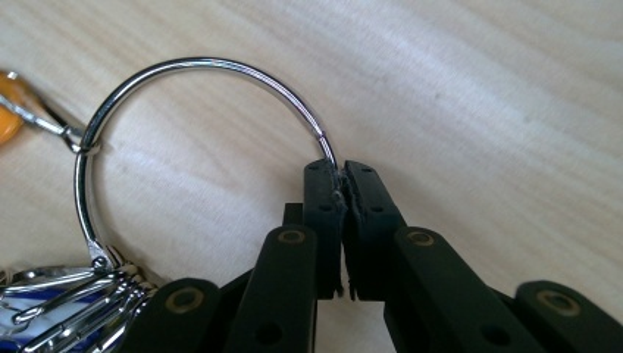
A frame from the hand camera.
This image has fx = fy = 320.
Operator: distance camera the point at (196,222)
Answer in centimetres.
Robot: About 12.5 cm
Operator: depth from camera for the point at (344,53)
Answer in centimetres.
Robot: About 11.8 cm
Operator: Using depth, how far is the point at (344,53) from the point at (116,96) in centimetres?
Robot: About 8.5 cm
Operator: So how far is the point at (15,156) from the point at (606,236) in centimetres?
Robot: About 23.5 cm
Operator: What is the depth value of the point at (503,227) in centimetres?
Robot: About 13.0 cm
